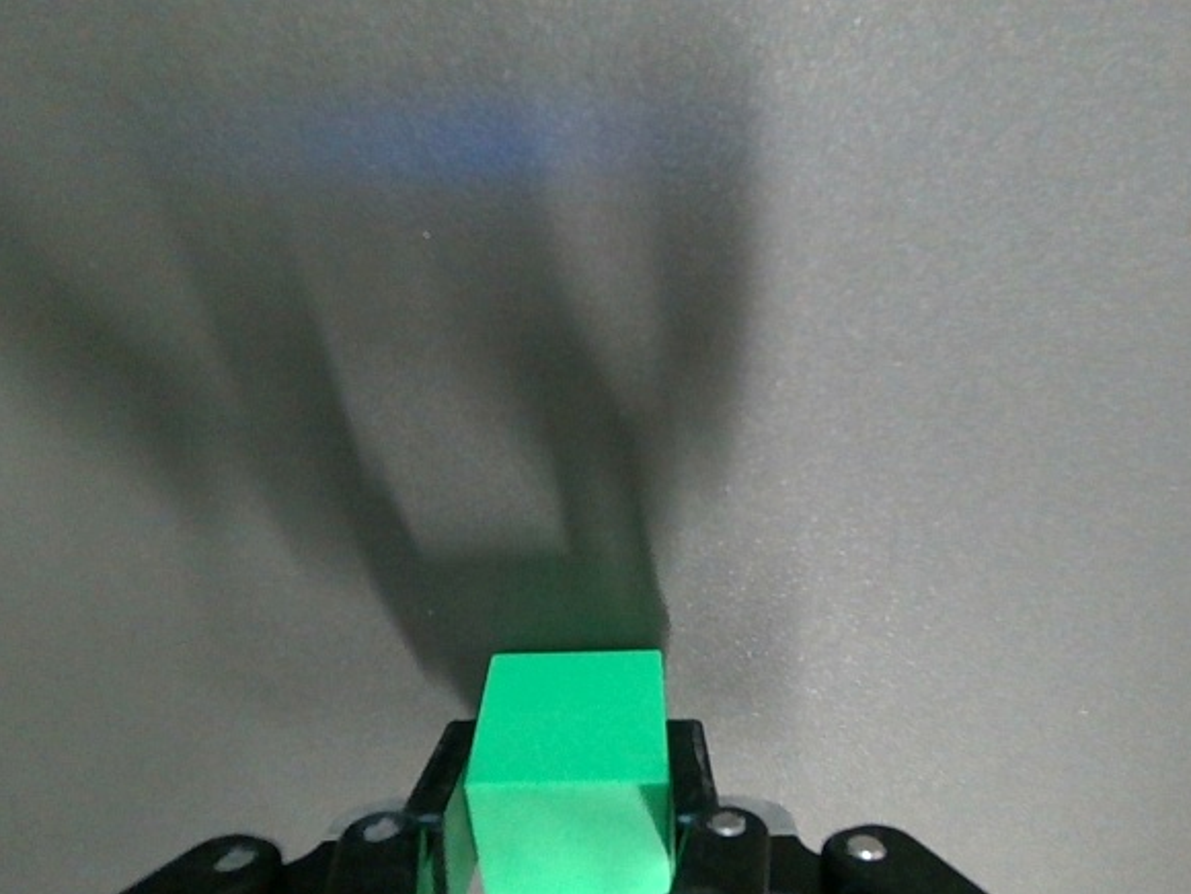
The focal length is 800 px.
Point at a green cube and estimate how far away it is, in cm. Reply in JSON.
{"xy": [567, 779], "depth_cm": 13.3}
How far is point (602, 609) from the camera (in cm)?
15.7
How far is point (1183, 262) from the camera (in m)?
0.13
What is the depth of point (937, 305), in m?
0.13
